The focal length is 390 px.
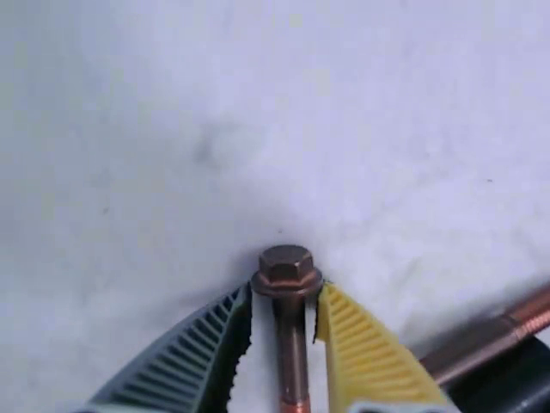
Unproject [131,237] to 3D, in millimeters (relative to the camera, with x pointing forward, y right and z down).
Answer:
(120, -45, 10)

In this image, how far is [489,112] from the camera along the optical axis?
0.385 ft

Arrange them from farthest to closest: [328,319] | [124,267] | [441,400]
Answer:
[124,267]
[328,319]
[441,400]

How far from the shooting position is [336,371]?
8.6cm

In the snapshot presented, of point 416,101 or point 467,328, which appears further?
point 467,328

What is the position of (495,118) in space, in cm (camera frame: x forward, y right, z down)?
(11.8, 6.6, -2.6)

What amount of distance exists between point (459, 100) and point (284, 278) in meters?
0.074

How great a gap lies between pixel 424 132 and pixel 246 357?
94 mm

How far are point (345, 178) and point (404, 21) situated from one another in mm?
47

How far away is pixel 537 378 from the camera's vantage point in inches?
4.66

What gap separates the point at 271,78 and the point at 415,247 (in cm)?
7.0

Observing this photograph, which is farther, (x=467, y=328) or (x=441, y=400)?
(x=467, y=328)

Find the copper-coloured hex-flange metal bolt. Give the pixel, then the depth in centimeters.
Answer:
[286, 268], 11.0 centimeters

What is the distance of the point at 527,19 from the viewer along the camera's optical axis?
111 millimetres

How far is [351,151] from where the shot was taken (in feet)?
0.386

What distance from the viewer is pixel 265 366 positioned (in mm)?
134

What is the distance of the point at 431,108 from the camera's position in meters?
0.116

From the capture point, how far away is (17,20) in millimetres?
103
